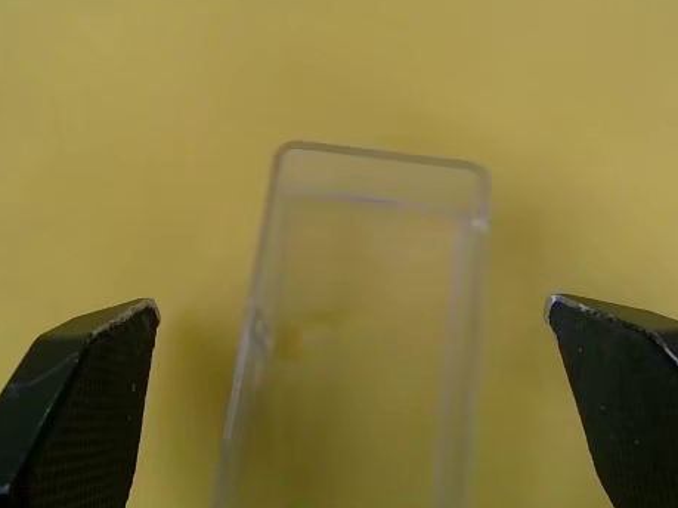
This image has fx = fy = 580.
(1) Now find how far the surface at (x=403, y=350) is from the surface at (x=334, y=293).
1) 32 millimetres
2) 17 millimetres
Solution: 2
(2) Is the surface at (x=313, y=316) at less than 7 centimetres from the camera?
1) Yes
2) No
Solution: 2
